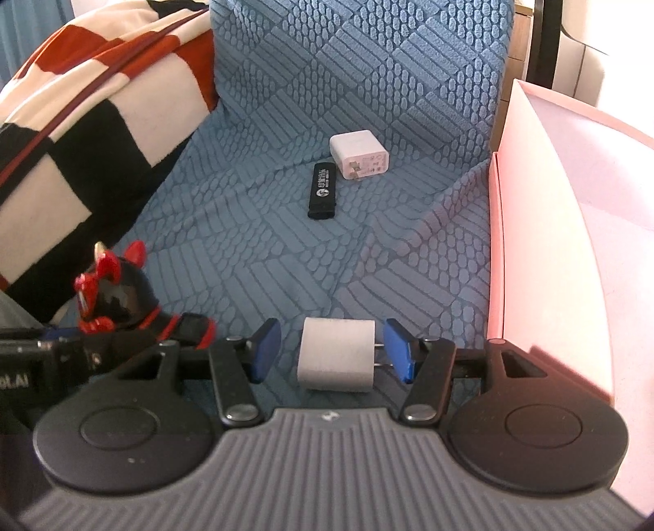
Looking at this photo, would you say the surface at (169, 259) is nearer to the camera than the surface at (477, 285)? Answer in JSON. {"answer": false}
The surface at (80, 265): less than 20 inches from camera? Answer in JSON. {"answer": true}
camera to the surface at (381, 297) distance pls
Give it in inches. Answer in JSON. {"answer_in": 8.4}
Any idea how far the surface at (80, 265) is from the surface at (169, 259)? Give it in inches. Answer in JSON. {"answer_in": 5.4}
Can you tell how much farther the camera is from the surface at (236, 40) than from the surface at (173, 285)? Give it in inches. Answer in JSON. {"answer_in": 1.5}
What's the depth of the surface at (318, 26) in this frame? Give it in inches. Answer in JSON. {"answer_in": 9.2}
